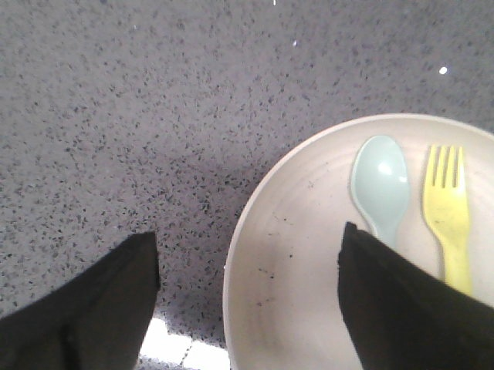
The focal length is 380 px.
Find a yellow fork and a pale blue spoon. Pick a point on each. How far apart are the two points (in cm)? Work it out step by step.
Yellow fork: pixel (444, 203), depth ≈ 22.5 cm
Pale blue spoon: pixel (380, 185), depth ≈ 22.4 cm
Gap across the image ≈ 4.0 cm
Depth gap = 22.5 - 22.4 = 0.1 cm
Distance = √(gap across the image² + depth gap²) = √(4.0² + 0.1²) = 4.0 cm
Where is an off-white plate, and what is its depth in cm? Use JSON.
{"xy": [283, 323], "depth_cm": 21.0}
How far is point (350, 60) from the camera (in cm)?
25.9
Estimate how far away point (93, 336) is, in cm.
7.5
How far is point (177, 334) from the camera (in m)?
0.209
